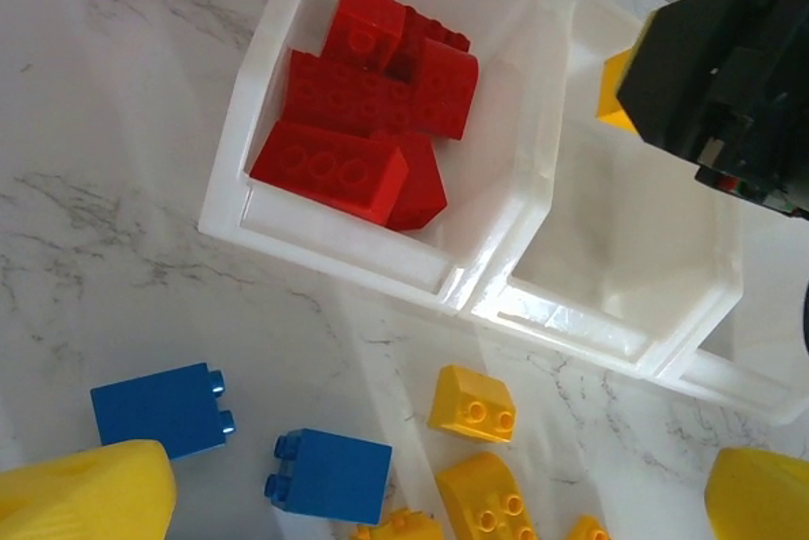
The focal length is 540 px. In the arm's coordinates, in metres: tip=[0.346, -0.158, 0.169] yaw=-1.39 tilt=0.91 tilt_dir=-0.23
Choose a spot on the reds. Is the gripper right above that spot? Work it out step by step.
Reds: pixel (361, 117)
Where the gripper would land: (286, 467)
Offset right in the image ≈ 0.022 m
Offset up in the image ≈ 0.166 m
Image right, in the arm's axes = (cos(yaw), sin(yaw)) = (cos(-1.39), sin(-1.39)) = (0.180, -0.984)
Image up, in the arm's axes = (-sin(yaw), cos(yaw)) = (0.984, 0.180)
Move = offset right × image right + offset up × image up = 0.022 × (0.180, -0.984) + 0.166 × (0.984, 0.180) = (0.167, 0.008) m
Goal = tip + move = (0.346, -0.158) + (0.167, 0.008) = (0.513, -0.150) m
Distance to move = √(0.167² + 0.008²) = 0.167 m
Lined up (within 0.02 m)? 0.167 ≥ 0.02, so no
